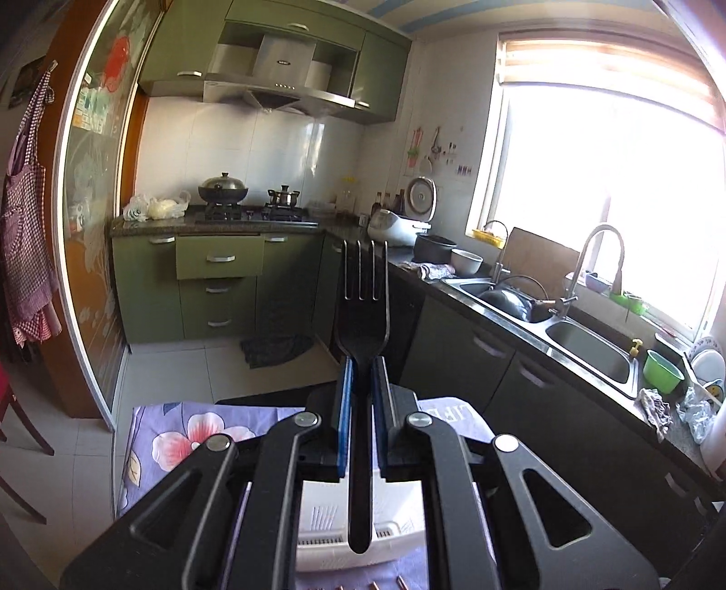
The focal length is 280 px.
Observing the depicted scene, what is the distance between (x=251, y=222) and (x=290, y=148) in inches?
31.66

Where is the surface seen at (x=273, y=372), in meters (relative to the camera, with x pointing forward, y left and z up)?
(1.578, 0.520, -0.449)

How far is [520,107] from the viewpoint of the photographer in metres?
1.15

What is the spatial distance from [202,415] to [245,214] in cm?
151.2

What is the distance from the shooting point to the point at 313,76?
1638 millimetres

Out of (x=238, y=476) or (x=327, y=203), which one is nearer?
(x=238, y=476)

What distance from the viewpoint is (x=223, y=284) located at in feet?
4.79

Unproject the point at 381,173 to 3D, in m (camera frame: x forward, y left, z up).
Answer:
(1.963, -0.160, 0.940)

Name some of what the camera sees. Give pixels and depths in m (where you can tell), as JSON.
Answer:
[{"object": "black plastic fork", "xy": [364, 313], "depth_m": 0.132}, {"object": "red chair", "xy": [27, 427]}, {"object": "sink", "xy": [586, 350], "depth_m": 0.812}]

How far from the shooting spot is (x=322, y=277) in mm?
1725

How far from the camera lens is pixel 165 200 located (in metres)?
1.31

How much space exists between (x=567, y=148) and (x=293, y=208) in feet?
5.67

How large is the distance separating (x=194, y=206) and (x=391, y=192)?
55.51 inches

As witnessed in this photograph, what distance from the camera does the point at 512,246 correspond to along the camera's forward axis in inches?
47.95

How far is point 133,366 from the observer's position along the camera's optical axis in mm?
1233

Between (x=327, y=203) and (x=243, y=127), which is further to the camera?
(x=327, y=203)

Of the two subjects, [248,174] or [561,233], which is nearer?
[561,233]

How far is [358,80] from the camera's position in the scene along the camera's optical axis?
146.6 cm
